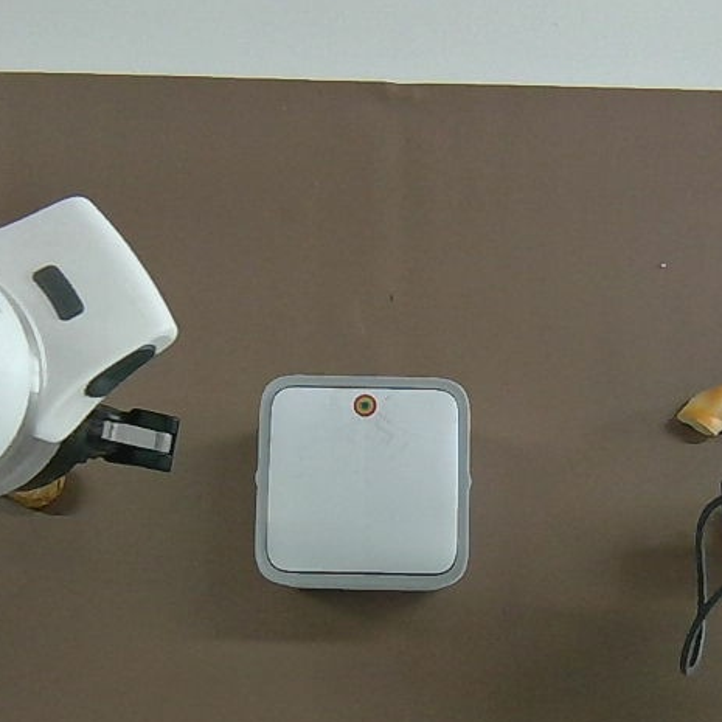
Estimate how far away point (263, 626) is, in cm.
86.2
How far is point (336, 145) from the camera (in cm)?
92.6
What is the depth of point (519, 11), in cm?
94.2
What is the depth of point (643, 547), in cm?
88.0
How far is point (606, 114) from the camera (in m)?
0.931
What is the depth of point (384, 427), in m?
0.762
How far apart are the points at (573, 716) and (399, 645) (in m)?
0.151
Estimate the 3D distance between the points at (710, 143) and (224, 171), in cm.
42.4
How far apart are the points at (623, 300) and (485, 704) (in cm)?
35.8
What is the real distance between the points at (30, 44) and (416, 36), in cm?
33.9
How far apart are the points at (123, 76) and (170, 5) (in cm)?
7.8
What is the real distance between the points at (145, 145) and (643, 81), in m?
0.439
